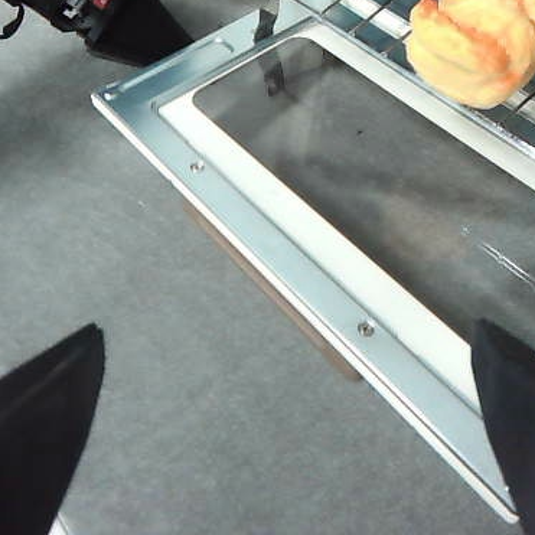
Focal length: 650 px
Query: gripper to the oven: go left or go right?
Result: right
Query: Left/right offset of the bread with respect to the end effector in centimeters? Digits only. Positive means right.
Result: +9.6
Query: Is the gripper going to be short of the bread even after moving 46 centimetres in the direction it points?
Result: No
